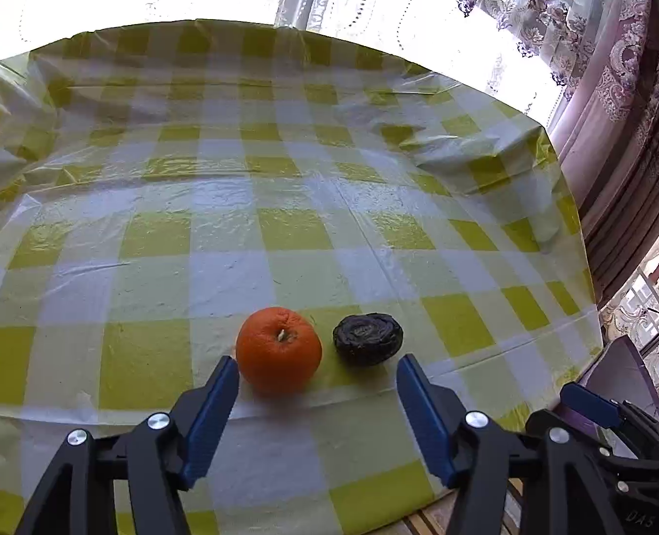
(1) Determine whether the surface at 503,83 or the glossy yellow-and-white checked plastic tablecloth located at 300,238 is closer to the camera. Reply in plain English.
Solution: Of the glossy yellow-and-white checked plastic tablecloth located at 300,238 and the surface at 503,83, the one nearer the lens is the glossy yellow-and-white checked plastic tablecloth located at 300,238.
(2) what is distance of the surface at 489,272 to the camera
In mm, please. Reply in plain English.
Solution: From the look of it, the surface at 489,272 is 296 mm from the camera.
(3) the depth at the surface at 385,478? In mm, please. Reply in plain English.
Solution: The surface at 385,478 lies at roughly 130 mm from the camera.
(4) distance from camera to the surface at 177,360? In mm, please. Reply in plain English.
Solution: In camera coordinates, the surface at 177,360 has a depth of 148 mm.
